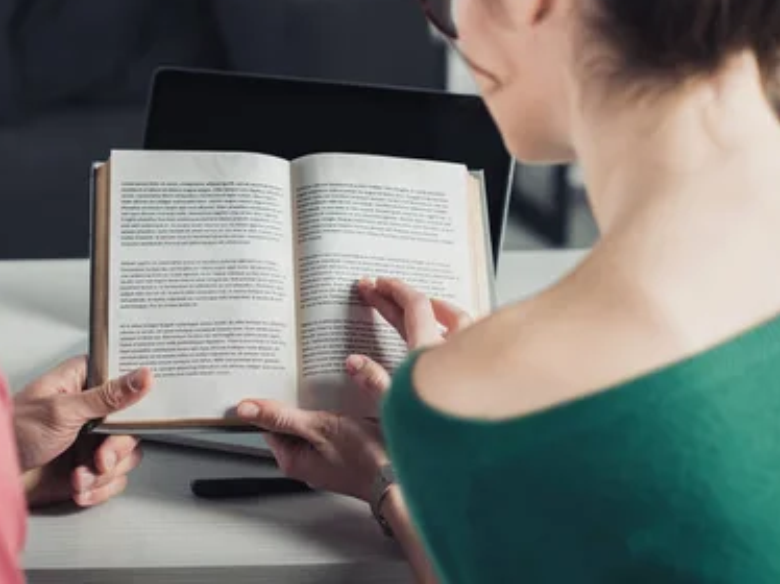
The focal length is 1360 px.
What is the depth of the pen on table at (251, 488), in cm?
108.8
